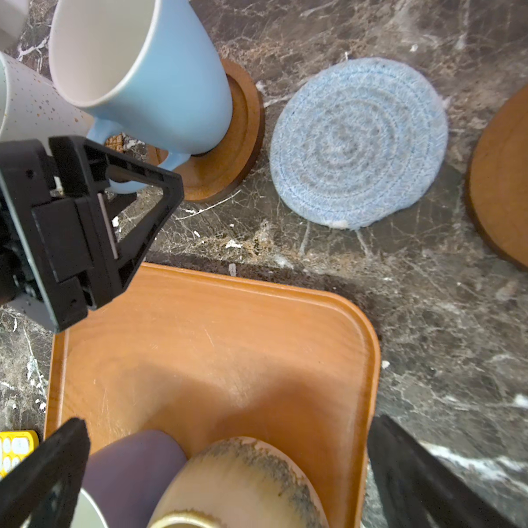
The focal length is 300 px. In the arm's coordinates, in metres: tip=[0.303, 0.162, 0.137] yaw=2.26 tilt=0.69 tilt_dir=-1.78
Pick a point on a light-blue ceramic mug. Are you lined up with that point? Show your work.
Light-blue ceramic mug: pixel (154, 68)
Spot straight below the gripper: (309, 353)
Error right in the image ~ -0.054 m
Error up in the image ~ 0.145 m
Image right, in the arm's axes = (cos(yaw), sin(yaw)) = (cos(2.26), sin(2.26)) = (-0.636, 0.772)
Image up, in the arm's axes = (-sin(yaw), cos(yaw)) = (-0.772, -0.636)
Move = error right * image right + error up * image up = -0.054 * (-0.636, 0.772) + 0.145 * (-0.772, -0.636) = (-0.078, -0.134) m
Goal = tip + move = (0.303, 0.162) + (-0.078, -0.134) = (0.225, 0.028) m
Distance to move = sqrt((-0.078)**2 + (-0.134)**2) = 0.155 m
Lined up (within 0.02 m)? 0.155 >= 0.02, so no
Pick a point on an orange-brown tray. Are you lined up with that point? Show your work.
Orange-brown tray: pixel (218, 330)
Spot straight below the gripper: (309, 353)
Error right in the image ~ -0.073 m
Error up in the image ~ 0.011 m
Image right, in the arm's axes = (cos(yaw), sin(yaw)) = (cos(2.26), sin(2.26)) = (-0.636, 0.772)
Image up, in the arm's axes = (-sin(yaw), cos(yaw)) = (-0.772, -0.636)
Move = error right * image right + error up * image up = -0.073 * (-0.636, 0.772) + 0.011 * (-0.772, -0.636) = (0.038, -0.063) m
Goal = tip + move = (0.303, 0.162) + (0.038, -0.063) = (0.341, 0.099) m
Distance to move = sqrt(0.038**2 + (-0.063)**2) = 0.074 m
Lined up (within 0.02 m)? 0.074 >= 0.02, so no
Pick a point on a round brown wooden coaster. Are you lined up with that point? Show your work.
Round brown wooden coaster: pixel (236, 150)
Spot straight below the gripper: (309, 353)
Error right in the image ~ -0.053 m
Error up in the image ~ 0.142 m
Image right, in the arm's axes = (cos(yaw), sin(yaw)) = (cos(2.26), sin(2.26)) = (-0.636, 0.772)
Image up, in the arm's axes = (-sin(yaw), cos(yaw)) = (-0.772, -0.636)
Move = error right * image right + error up * image up = -0.053 * (-0.636, 0.772) + 0.142 * (-0.772, -0.636) = (-0.076, -0.131) m
Goal = tip + move = (0.303, 0.162) + (-0.076, -0.131) = (0.227, 0.031) m
Distance to move = sqrt((-0.076)**2 + (-0.131)**2) = 0.151 m
Lined up (within 0.02 m)? 0.151 >= 0.02, so no
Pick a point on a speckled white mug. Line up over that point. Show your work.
Speckled white mug: pixel (11, 105)
Spot straight below the gripper: (309, 353)
Error right in the image ~ -0.194 m
Error up in the image ~ 0.166 m
Image right, in the arm's axes = (cos(yaw), sin(yaw)) = (cos(2.26), sin(2.26)) = (-0.636, 0.772)
Image up, in the arm's axes = (-sin(yaw), cos(yaw)) = (-0.772, -0.636)
Move = error right * image right + error up * image up = -0.194 * (-0.636, 0.772) + 0.166 * (-0.772, -0.636) = (-0.005, -0.255) m
Goal = tip + move = (0.303, 0.162) + (-0.005, -0.255) = (0.298, -0.093) m
Distance to move = sqrt((-0.005)**2 + (-0.255)**2) = 0.255 m
Lined up to begin with (within 0.02 m)? 0.255 >= 0.02, so no
